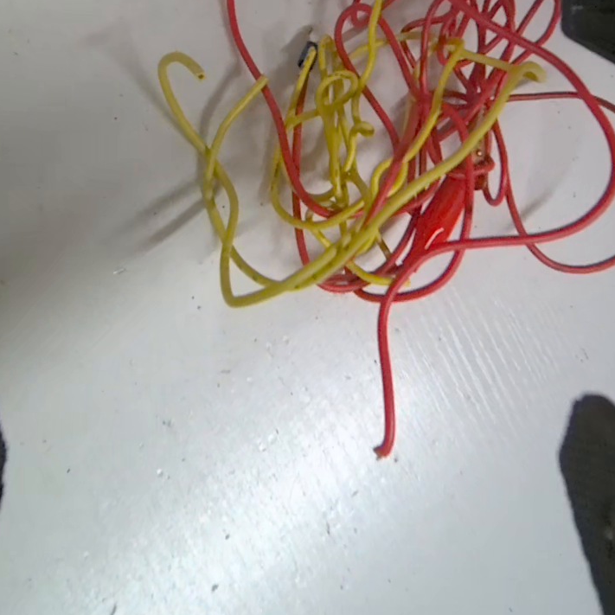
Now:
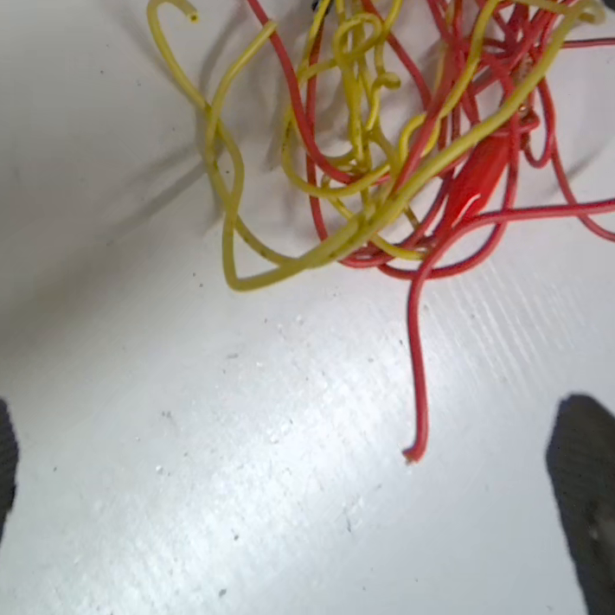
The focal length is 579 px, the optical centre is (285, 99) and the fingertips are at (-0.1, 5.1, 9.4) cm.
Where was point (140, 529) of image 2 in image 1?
[142, 527]
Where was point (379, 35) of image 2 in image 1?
[356, 88]
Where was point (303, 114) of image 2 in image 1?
[289, 157]
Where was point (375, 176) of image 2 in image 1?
[352, 211]
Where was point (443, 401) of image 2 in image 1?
[412, 416]
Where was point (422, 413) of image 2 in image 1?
[389, 413]
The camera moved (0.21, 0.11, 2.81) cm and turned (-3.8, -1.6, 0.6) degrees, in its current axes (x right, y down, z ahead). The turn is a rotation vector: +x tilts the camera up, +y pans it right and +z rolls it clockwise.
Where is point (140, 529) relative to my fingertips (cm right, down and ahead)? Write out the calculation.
In image 1: (142, 527)
Lens distortion: small
With the camera's turn undone = (142, 527) rotated by (3.8, 1.6, -0.6) degrees = (169, 469)
Shift in y = 469 - 529 = -60 px
Pixels from centre = 469 - 99 = 370 px
Depth = (focal length * move down - pixels from centre * move ahead) / shift = (579 * 0.11 - 370 * 2.81) / (-60) = (63.69 - 1039.7) / (-60) = -976.01 / (-60) = 16.3 cm
Right of the camera ~ -4.1 cm
Down from the camera ~ 11.4 cm
Offset = (right, down, depth) - fingertips = (-4.1, 11.4, 16.3) - (-0.1, 5.1, 9.4) = (-4.0, 6.3, 6.9) cm
Is that point where the fingertips would close? no
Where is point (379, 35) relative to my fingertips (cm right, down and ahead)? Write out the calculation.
In image 1: (356, 88)
Lens distortion: small, but non-square pixels can throw off triangulation
Depth ~ 17.8 cm
Right of the camera ~ 2.9 cm
Down from the camera ~ -1.8 cm
Offset = (right, down, depth) - fingertips = (2.9, -1.8, 17.8) - (-0.1, 5.1, 9.4) = (3.0, -6.9, 8.4) cm
Is that point where the fingertips would close? no
